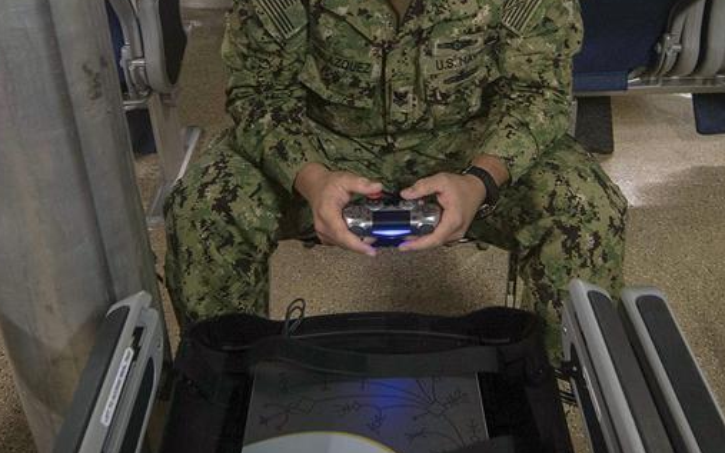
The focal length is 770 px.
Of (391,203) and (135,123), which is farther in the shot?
(135,123)

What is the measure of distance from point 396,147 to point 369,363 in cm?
61

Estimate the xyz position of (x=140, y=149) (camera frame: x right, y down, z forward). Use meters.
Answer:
(-0.63, -0.22, 2.23)

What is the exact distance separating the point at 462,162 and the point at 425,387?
2.02 feet

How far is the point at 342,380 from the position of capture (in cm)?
100

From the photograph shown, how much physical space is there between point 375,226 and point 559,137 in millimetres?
456

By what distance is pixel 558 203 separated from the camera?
1302 mm

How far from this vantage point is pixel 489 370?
1.01 metres

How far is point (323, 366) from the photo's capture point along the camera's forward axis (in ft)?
3.26

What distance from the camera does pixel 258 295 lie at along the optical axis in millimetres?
1392

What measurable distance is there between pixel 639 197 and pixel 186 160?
4.47 ft

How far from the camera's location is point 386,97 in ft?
4.76

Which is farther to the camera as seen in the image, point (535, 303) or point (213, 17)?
point (213, 17)

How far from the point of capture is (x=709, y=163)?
2.31 metres

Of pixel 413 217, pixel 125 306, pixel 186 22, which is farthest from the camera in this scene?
pixel 186 22

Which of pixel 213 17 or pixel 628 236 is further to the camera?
pixel 213 17

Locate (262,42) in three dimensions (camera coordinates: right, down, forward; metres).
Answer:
(-0.18, -0.33, 1.38)

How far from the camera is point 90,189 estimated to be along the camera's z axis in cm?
100

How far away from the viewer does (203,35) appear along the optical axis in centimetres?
319

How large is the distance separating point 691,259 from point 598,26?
0.64 meters

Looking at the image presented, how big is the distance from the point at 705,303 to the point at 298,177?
1.07 metres

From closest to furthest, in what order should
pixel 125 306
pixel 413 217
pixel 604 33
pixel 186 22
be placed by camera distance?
pixel 125 306, pixel 413 217, pixel 604 33, pixel 186 22

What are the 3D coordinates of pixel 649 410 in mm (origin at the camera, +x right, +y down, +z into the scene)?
(261, 166, 702)
